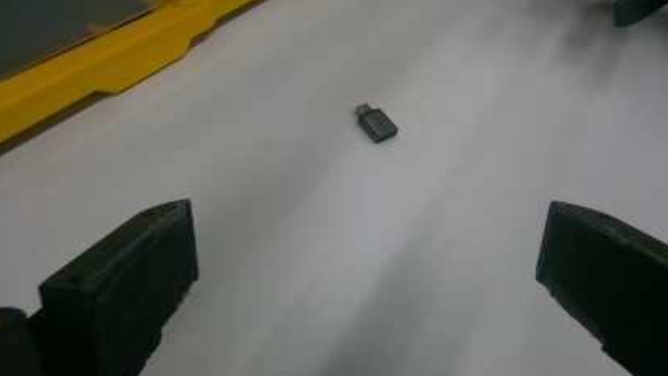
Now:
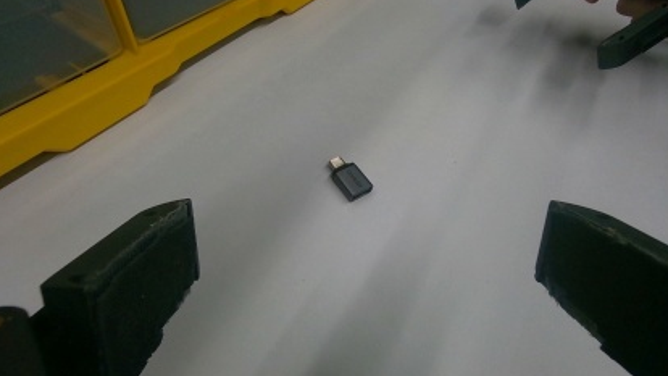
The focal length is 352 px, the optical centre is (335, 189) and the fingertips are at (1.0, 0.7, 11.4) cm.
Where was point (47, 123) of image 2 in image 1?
[99, 64]
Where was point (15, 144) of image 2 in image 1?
[72, 81]
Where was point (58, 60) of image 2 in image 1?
[107, 8]
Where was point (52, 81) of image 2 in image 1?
[101, 28]
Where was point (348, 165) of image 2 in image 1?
[374, 110]
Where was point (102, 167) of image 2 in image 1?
[147, 108]
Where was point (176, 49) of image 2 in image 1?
[213, 3]
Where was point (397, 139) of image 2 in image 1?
[421, 90]
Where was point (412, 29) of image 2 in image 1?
out of view
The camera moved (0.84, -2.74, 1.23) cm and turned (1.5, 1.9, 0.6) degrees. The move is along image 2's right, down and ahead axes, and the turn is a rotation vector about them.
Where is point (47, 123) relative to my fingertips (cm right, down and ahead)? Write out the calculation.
Match in image 1: (99, 64)
Lens distortion: small
With the camera's turn undone = (99, 64) rotated by (-1.5, -1.9, -0.6) degrees = (83, 74)
Parallax in y = 74 - 123 = -49 px
Pixels from centre = 74 - 189 = -115 px
Depth = (focal length * move down - pixels from centre * move ahead) / parallax = (352 * (-2.74) - (-115) * 1.23) / (-49) = (-964.48 - (-141.45)) / (-49) = -823.03 / (-49) = 16.8 cm
Right of the camera ≈ -13.9 cm
Down from the camera ≈ -3.2 cm
Offset = (right, down, depth) - fingertips = (-13.9, -3.2, 16.8) - (1.0, 0.7, 11.4) = (-14.9, -3.9, 5.4) cm
Would closing now pinch that exact spot? no
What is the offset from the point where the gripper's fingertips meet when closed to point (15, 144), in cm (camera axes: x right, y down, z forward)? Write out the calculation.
Match in image 1: (72, 81)
Lens distortion: small
With the camera's turn undone = (72, 81) rotated by (-1.5, -1.9, -0.6) degrees = (54, 91)
Parallax in y = 91 - 144 = -53 px
Pixels from centre = 91 - 189 = -98 px
Depth = (focal length * move down - pixels from centre * move ahead) / parallax = (352 * (-2.74) - (-98) * 1.23) / (-53) = (-964.48 - (-120.54)) / (-53) = -843.94 / (-53) = 15.9 cm
Right of the camera ≈ -14.7 cm
Down from the camera ≈ -2.0 cm
Offset = (right, down, depth) - fingertips = (-14.7, -2.0, 15.9) - (1.0, 0.7, 11.4) = (-15.7, -2.7, 4.5) cm
Would closing now pinch that exact spot? no
